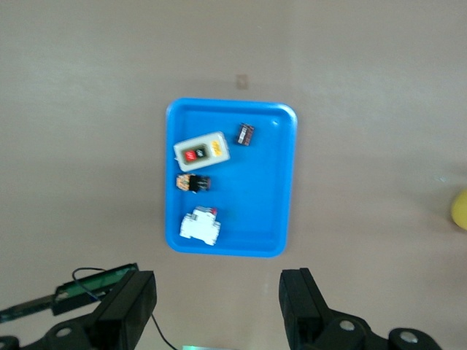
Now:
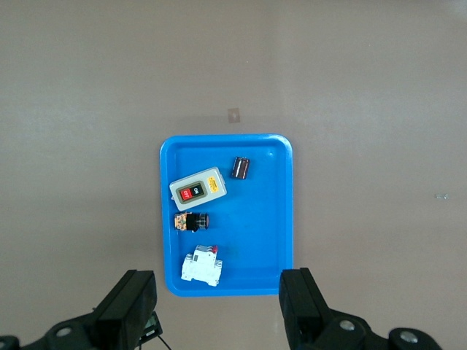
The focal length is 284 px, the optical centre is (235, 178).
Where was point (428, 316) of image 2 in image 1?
[410, 289]
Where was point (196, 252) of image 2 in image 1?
[196, 212]
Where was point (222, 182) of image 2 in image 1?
[225, 147]
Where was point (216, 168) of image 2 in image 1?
[220, 133]
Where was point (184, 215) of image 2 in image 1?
[187, 176]
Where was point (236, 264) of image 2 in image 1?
[233, 226]
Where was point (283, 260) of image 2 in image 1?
[278, 226]
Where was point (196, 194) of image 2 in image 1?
[200, 156]
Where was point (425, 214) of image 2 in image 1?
[419, 194]
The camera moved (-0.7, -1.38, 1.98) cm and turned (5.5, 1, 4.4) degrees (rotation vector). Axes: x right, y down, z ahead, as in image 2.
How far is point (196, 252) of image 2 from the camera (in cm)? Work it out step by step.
In image 1: (196, 212)
Lens distortion: small
With the camera's turn undone = (196, 212) rotated by (-5.5, -1, -4.4) degrees = (194, 243)
Disparity in y = 243 − 252 = -9 px, too small to triangulate
Depth ≈ 57.2 cm
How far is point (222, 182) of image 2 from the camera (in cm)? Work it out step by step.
In image 1: (225, 147)
Lens distortion: small
With the camera's turn undone = (225, 147) rotated by (-5.5, -1, -4.4) degrees = (219, 175)
Disparity in y = 175 − 182 = -7 px, too small to triangulate
Depth ≈ 54.8 cm
